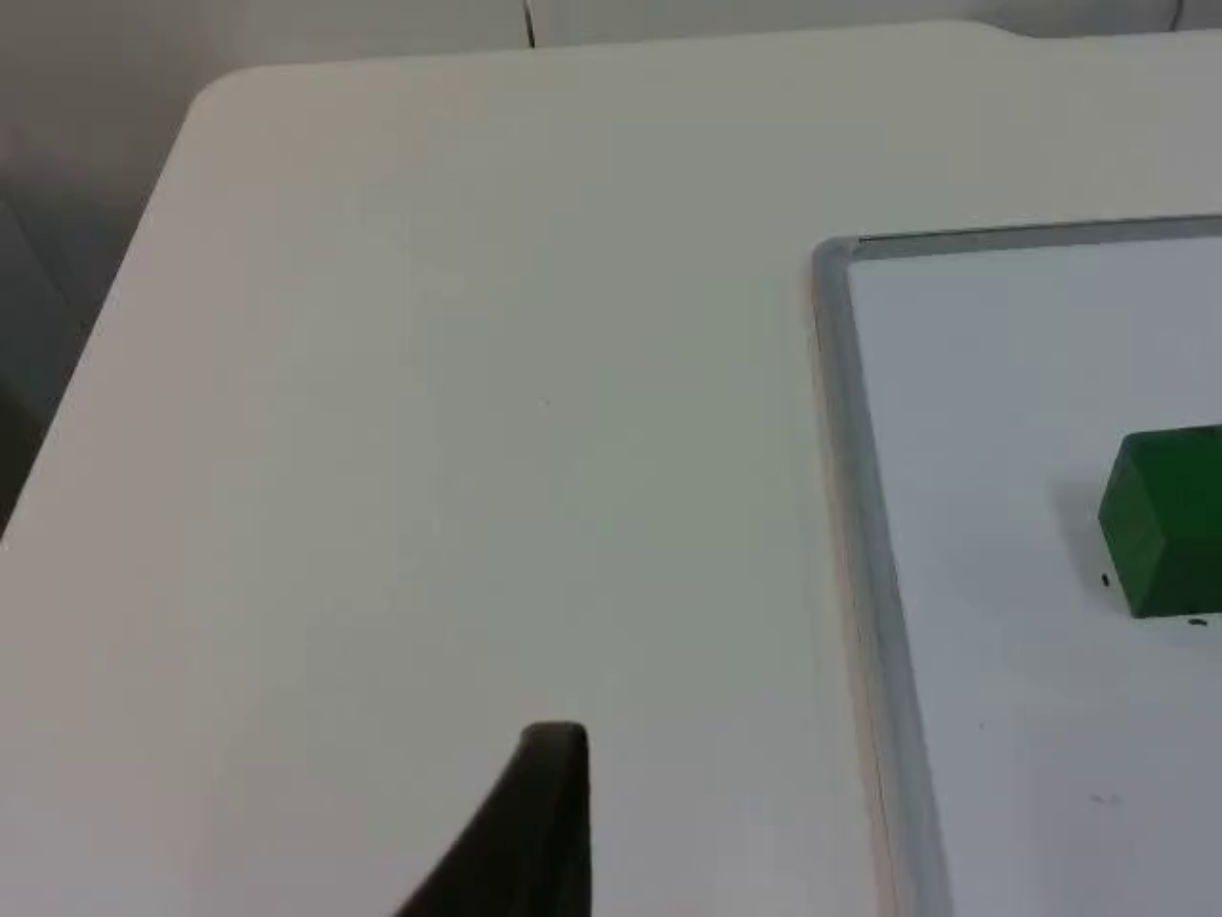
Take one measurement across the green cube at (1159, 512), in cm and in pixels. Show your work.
Real size: about 6.8 cm
Opposite edges: (1159, 430), (1159, 616)
Size in pixels = 616 - 430 = 186 px
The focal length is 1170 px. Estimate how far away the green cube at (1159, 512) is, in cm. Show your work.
Depth = focal length * real size / size in pixels = 1170 * 6.8 / 186 = 42.8 cm
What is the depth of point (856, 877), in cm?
38.3
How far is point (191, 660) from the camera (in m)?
0.459
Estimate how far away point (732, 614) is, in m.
0.453
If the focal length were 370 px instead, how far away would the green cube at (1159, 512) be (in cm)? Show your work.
Depth = focal length * real size / size in pixels = 370 * 6.8 / 186 = 13.5 cm
